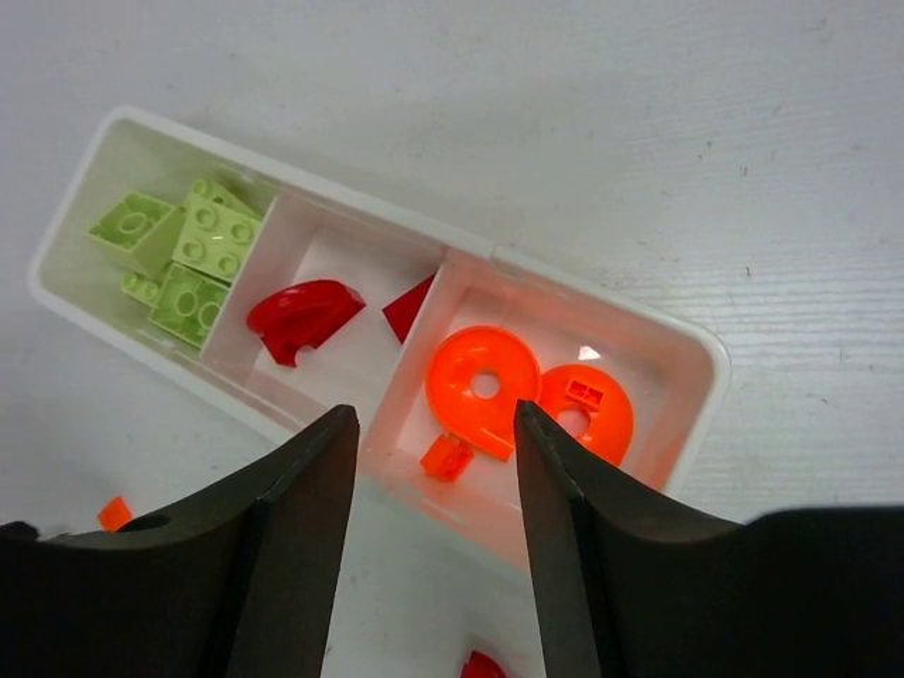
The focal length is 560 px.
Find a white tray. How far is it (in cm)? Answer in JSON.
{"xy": [670, 363], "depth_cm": 21.2}
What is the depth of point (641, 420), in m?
0.229
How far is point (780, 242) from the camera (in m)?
0.227
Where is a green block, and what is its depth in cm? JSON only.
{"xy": [136, 233], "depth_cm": 25.8}
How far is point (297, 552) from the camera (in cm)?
9.2
